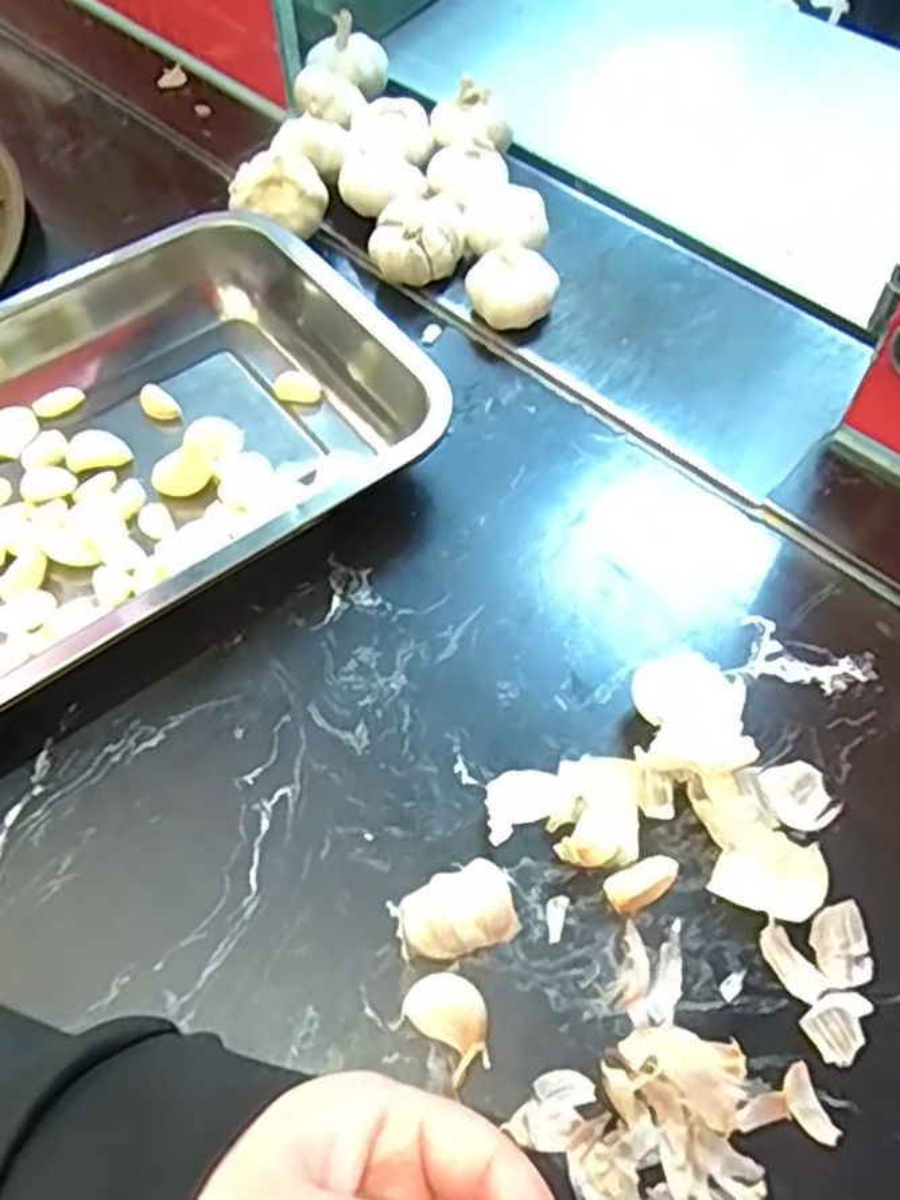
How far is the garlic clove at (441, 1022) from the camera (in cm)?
32.2
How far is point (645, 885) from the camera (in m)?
0.341
